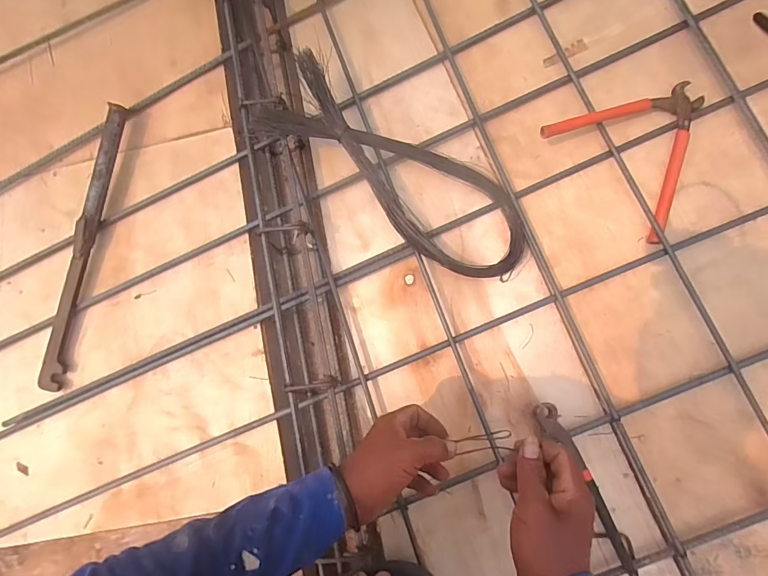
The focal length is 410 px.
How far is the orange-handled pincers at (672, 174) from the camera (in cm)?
55.1
